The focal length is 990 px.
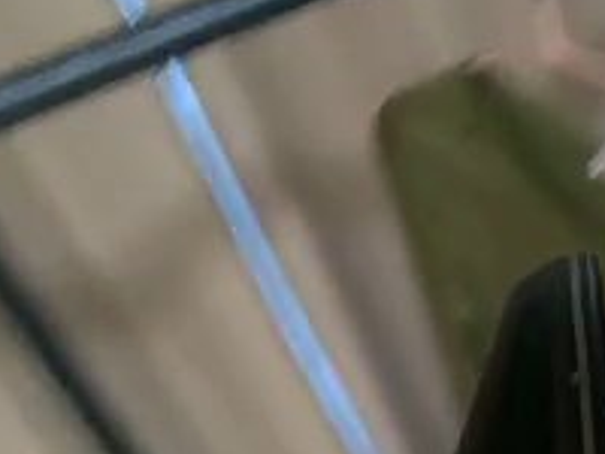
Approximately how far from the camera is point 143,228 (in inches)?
26.73

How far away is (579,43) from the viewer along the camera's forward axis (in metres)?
0.695

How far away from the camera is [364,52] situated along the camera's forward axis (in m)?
0.663

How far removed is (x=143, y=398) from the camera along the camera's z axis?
0.750 m

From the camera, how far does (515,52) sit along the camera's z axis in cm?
69.4
